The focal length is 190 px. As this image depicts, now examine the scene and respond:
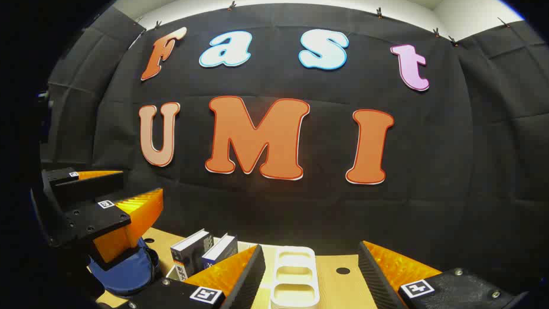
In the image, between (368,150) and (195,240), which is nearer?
(195,240)

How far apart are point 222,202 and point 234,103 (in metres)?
0.430

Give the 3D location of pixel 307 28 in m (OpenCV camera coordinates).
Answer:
(0.115, -0.623, 0.650)

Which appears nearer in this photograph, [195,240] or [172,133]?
[195,240]

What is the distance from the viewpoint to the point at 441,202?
563 mm

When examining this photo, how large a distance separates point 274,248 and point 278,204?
0.738ft

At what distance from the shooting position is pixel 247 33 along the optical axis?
69.3 centimetres

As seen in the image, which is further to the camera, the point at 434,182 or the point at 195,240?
the point at 434,182

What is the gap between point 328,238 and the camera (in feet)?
2.188

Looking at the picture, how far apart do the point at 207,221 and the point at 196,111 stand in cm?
50.9

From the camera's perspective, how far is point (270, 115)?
0.656 m

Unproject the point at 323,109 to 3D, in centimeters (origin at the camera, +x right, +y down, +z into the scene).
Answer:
(16.8, -18.2, 63.5)

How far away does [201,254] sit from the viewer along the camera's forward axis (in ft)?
1.275

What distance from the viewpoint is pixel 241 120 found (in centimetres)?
67.1

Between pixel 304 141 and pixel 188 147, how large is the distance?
1.513ft

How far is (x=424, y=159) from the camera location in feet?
1.912

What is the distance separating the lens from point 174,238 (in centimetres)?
75.5

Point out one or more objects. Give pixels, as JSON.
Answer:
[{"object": "blue schoolbag", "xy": [123, 271]}]
